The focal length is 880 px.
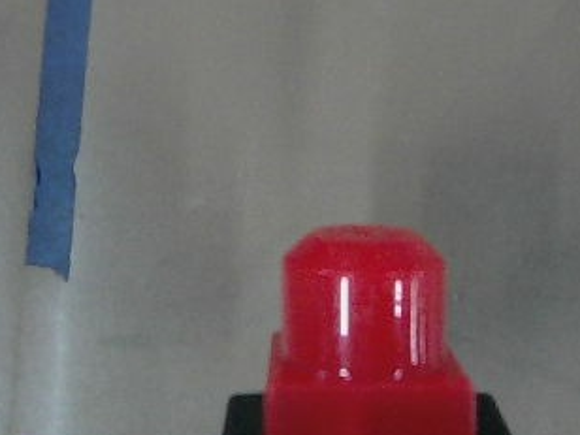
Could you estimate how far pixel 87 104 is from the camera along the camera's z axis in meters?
0.200

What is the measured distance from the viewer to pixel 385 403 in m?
0.136

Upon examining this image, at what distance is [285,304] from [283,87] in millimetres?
68

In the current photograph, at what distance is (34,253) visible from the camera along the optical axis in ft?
0.668

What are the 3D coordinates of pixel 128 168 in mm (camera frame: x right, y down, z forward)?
(-37, -11, 202)

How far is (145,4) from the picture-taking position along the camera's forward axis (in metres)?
0.198

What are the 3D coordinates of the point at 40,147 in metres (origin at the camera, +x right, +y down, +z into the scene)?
(-0.057, -0.016, 0.201)

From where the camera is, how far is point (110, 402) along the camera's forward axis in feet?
0.683

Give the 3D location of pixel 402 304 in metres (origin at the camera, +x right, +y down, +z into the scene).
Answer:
(0.018, 0.014, 0.141)

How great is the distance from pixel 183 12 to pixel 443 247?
0.081 m

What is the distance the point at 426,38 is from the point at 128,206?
0.259 feet

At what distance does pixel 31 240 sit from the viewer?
203 mm

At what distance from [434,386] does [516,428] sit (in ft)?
0.275

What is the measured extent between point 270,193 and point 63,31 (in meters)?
0.060

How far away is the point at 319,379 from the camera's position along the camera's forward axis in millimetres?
139

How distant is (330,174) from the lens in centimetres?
20.3

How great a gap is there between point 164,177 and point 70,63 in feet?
0.112

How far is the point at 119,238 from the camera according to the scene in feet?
0.668
